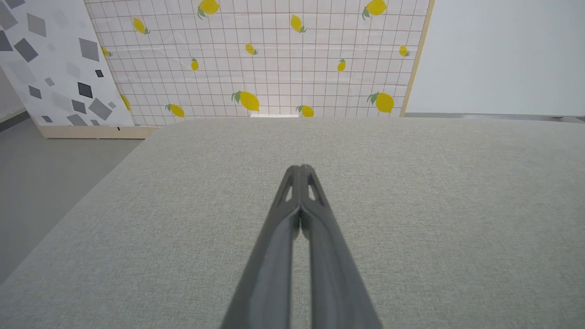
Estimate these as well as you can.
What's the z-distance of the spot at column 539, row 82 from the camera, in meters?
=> Measured from the camera, the spot at column 539, row 82 is 1.053 meters away.
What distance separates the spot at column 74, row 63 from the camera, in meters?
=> The spot at column 74, row 63 is at a depth of 0.876 meters.
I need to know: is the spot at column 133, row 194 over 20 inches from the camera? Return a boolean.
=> false
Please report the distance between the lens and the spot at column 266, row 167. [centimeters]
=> The distance between the lens and the spot at column 266, row 167 is 32.2 centimeters.
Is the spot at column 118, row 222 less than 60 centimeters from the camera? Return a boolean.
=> true
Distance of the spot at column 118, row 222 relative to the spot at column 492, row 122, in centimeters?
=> The distance from the spot at column 492, row 122 to the spot at column 118, row 222 is 67.6 centimeters.
